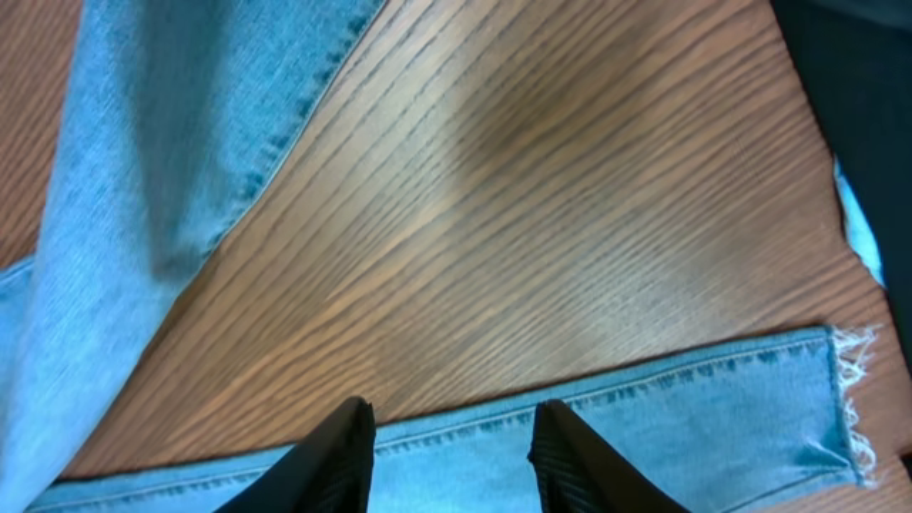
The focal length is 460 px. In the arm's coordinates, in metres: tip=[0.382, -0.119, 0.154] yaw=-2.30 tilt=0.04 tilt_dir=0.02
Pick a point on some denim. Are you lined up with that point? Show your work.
Denim: pixel (727, 415)
Where the gripper would land: (461, 203)
Offset right in the picture ≈ 0.168 m
Offset up in the picture ≈ -0.132 m
Picture right, in the arm's axes = (cos(yaw), sin(yaw)) = (cos(-2.30), sin(-2.30)) = (-0.666, -0.746)
Picture up, in the arm's axes = (-sin(yaw), cos(yaw)) = (0.746, -0.666)
Move = offset right × picture right + offset up × picture up = 0.168 × (-0.666, -0.746) + (-0.132) × (0.746, -0.666) = (-0.210, -0.037) m
Goal = tip + move = (0.382, -0.119) + (-0.210, -0.037) = (0.172, -0.156) m
Distance to move = √((-0.210)² + (-0.037)²) = 0.213 m
Lined up (within 0.02 m)? 0.213 ≥ 0.02, so no
